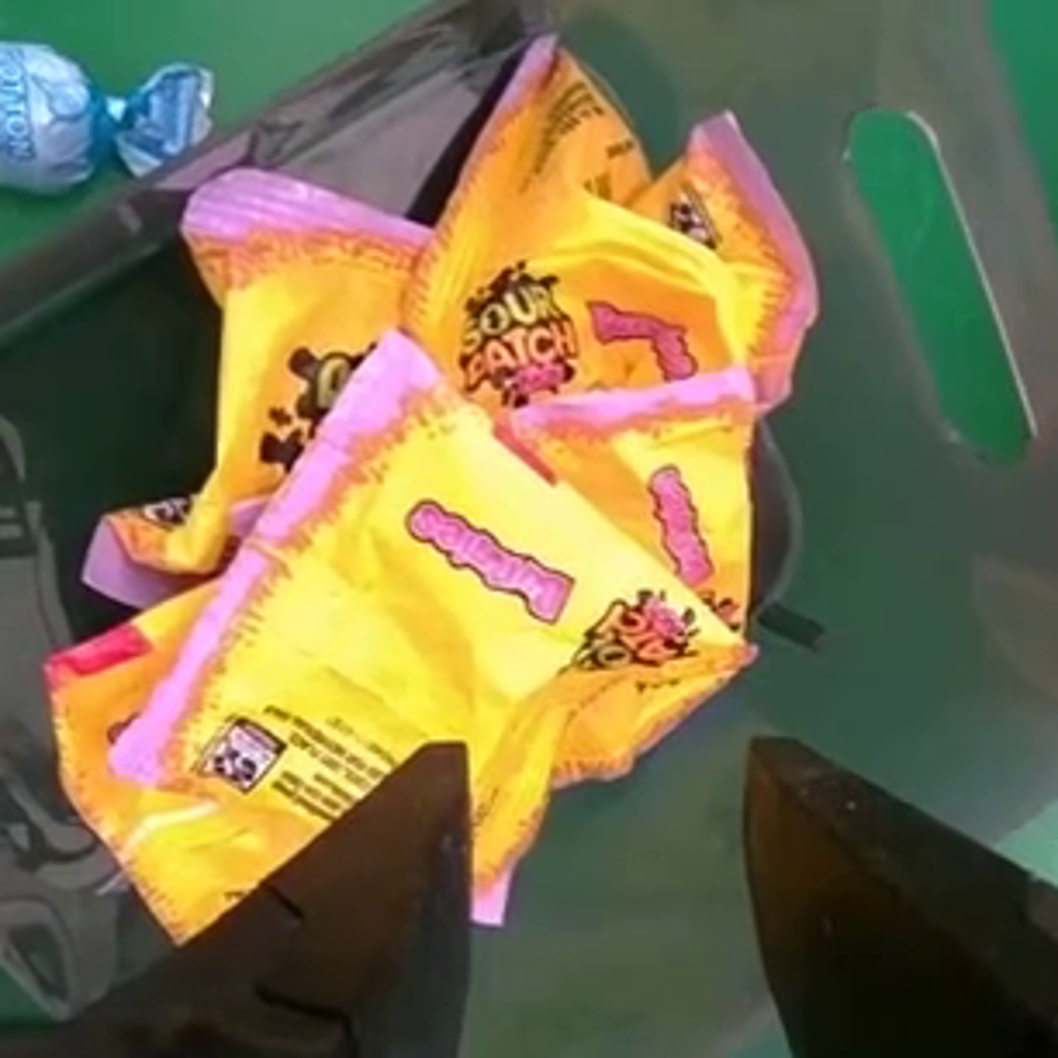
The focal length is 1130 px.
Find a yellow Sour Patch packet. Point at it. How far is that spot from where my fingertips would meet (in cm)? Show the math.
Where the fingertips would meet: at (600, 808), depth: about 10.9 cm
Yellow Sour Patch packet: at (305, 257), depth: about 16.6 cm
Ahead = object depth - fingertip depth = 16.6 - 10.9 = 5.7 cm
Right of the fingertips: about -3.8 cm
Down from the fingertips: about -7.2 cm
Distance = sqrt(ahead^2 + right^2 + down^2) = sqrt(5.7^2 + (-3.8)^2 + (-7.2)^2) = 9.9 cm
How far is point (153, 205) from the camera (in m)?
0.177
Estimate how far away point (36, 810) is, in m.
0.199
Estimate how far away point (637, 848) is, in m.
0.207
